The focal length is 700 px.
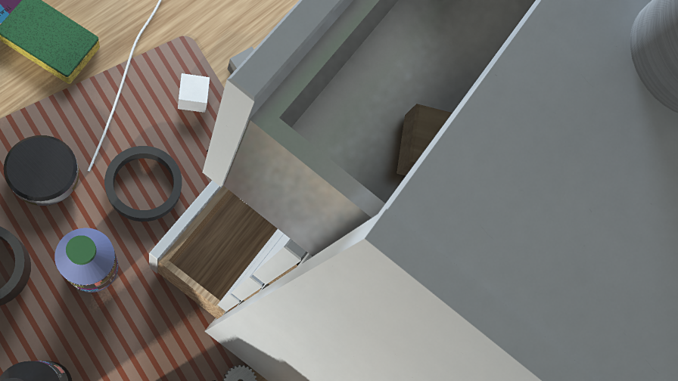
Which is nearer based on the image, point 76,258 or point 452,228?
point 452,228

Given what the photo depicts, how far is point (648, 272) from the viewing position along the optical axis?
244 millimetres

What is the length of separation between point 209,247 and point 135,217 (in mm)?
101

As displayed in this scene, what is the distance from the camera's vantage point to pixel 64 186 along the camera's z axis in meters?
0.863

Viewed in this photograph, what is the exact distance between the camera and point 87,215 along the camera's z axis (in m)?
0.895

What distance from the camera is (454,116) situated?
241 mm

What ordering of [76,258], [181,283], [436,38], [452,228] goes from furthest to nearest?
1. [181,283]
2. [76,258]
3. [436,38]
4. [452,228]

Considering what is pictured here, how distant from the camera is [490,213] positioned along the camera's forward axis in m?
0.234

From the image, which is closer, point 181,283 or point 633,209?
point 633,209

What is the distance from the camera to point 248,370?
0.880 meters

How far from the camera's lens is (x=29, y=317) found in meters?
0.851

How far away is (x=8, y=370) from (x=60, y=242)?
0.147 meters

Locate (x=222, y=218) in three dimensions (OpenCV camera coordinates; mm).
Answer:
(-155, 37, 923)

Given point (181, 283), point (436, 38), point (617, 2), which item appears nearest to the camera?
point (617, 2)

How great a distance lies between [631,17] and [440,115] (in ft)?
0.398

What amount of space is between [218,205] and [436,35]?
1.671 ft

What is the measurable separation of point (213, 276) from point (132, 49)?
13.13 inches

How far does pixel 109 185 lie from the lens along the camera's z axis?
88.7 cm

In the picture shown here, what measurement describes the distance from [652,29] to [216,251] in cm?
72.8

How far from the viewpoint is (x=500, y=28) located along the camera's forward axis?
0.419 m

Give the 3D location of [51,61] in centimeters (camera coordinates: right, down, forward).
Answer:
(-37.2, -16.7, 90.1)

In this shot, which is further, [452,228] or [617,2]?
[617,2]

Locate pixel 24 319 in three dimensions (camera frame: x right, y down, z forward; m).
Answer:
(-0.383, 0.157, 0.849)
